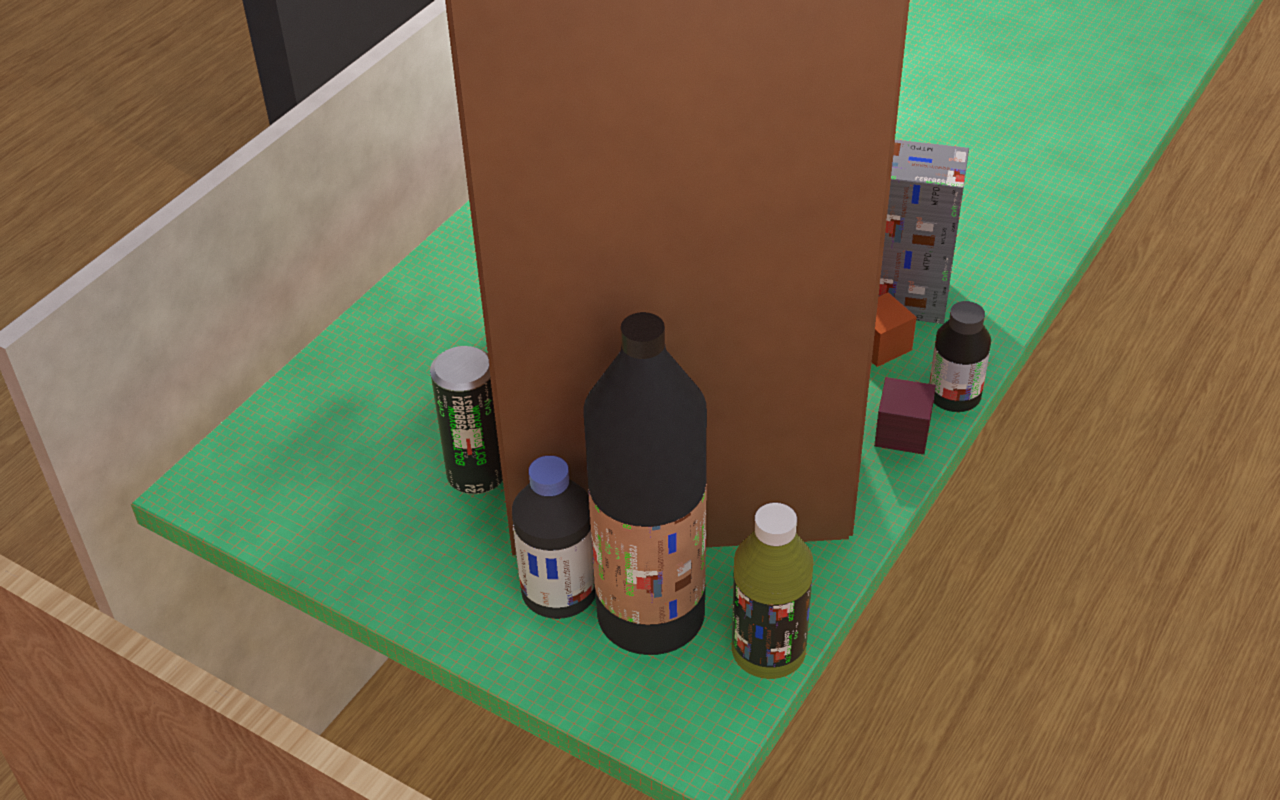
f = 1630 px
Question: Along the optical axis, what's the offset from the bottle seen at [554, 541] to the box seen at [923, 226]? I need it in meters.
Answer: 0.23 m

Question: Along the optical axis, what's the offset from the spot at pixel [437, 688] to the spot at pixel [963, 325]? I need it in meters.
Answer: -0.66 m

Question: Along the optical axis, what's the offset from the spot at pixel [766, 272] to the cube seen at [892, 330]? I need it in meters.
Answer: 0.34 m

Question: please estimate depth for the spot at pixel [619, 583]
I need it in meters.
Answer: 1.24 m

